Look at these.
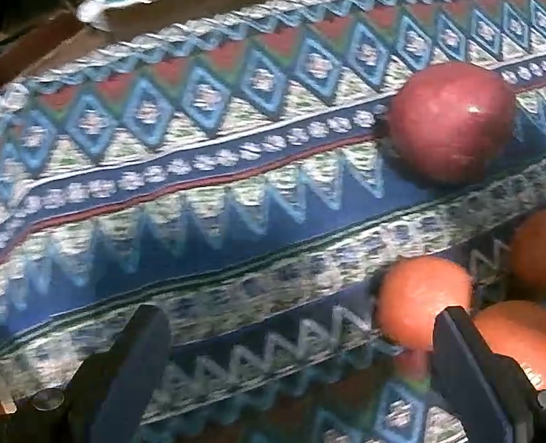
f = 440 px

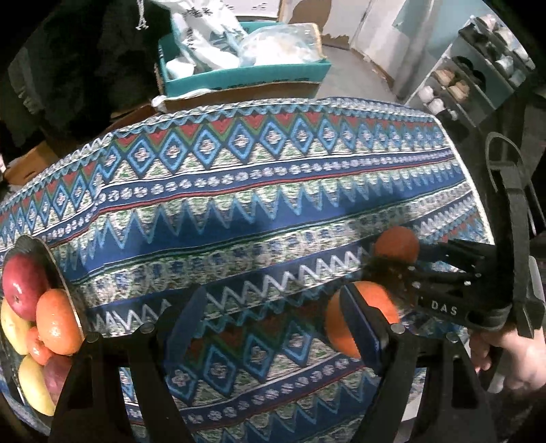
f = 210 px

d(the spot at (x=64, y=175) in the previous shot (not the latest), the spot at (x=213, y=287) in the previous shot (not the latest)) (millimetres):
101
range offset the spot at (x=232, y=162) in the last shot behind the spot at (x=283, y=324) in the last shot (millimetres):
37
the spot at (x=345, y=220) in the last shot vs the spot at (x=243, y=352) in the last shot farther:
spot at (x=345, y=220) in the last shot
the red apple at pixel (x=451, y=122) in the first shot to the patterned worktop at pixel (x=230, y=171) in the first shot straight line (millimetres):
122
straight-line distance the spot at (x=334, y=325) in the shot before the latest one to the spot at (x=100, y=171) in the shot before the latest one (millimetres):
149
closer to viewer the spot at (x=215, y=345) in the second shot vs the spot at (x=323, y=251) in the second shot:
spot at (x=215, y=345) in the second shot
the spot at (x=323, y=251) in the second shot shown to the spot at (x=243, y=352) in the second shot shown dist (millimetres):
119
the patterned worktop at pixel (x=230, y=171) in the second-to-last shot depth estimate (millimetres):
244
